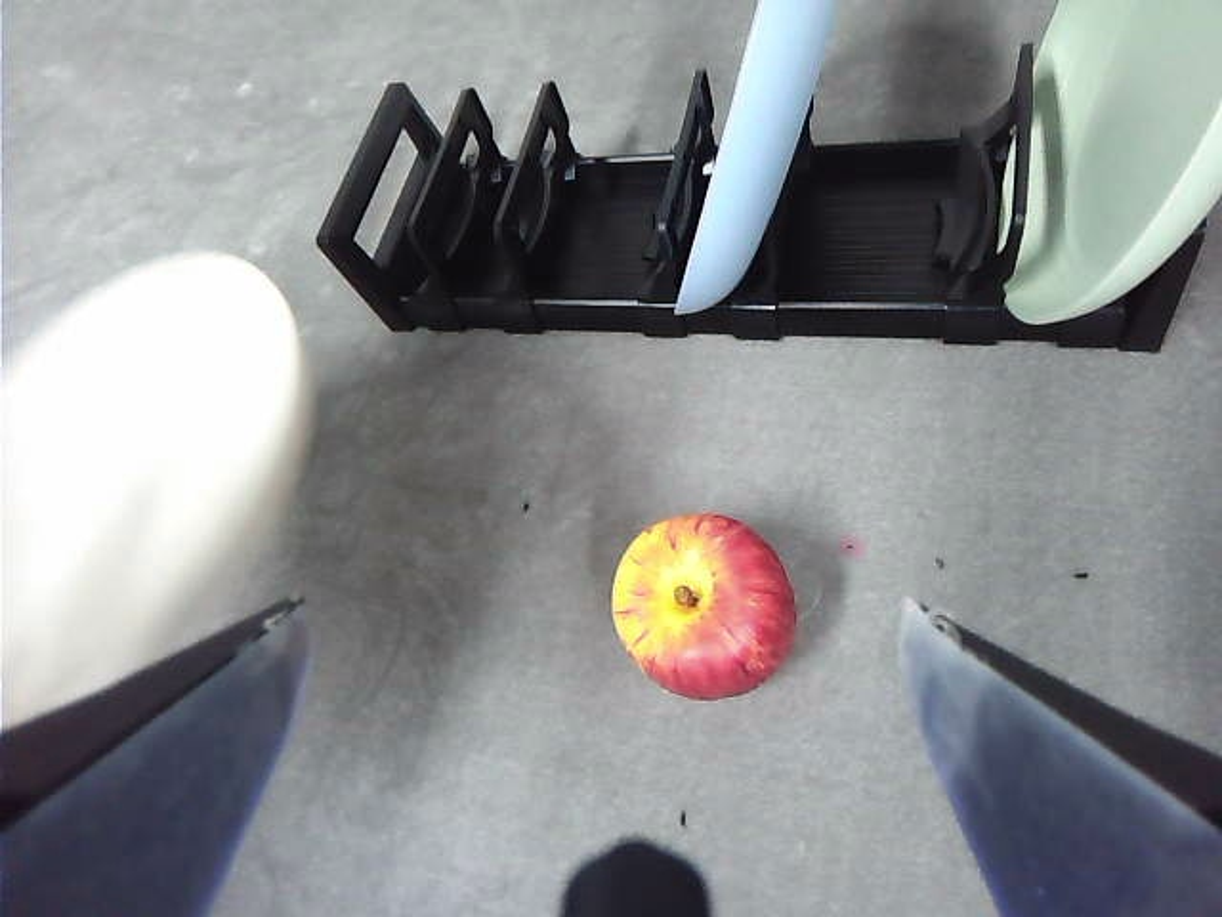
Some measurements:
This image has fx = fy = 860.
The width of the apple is 7.0 centimetres.
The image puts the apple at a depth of 32.3 centimetres.
